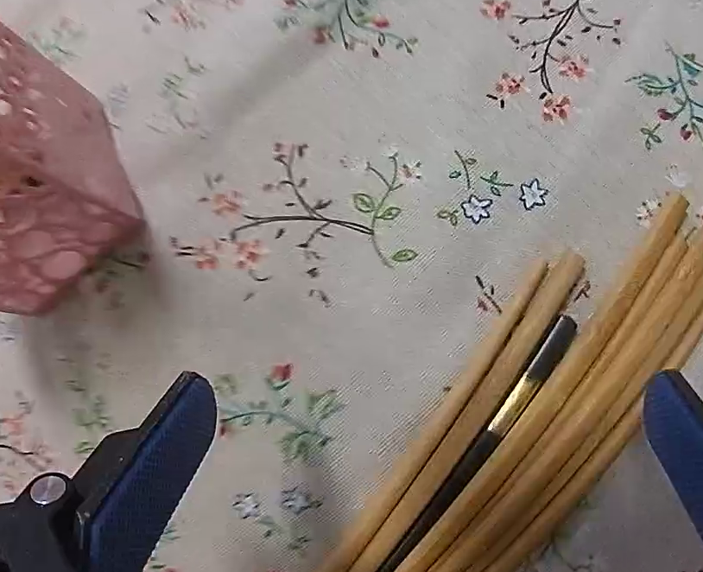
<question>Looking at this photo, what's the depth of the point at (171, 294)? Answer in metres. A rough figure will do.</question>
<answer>Approximately 0.18 m.</answer>
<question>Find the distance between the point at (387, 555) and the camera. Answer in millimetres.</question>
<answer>Estimated at 154 mm.</answer>
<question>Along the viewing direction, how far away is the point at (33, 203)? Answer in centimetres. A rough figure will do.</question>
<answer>The point at (33, 203) sits about 14 cm away.</answer>
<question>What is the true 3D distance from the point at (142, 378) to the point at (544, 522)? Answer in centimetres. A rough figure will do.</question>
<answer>Best guess: 14 cm.</answer>
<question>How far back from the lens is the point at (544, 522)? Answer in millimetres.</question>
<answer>144 mm or so.</answer>
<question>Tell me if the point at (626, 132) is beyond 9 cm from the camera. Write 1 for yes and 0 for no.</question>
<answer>1</answer>
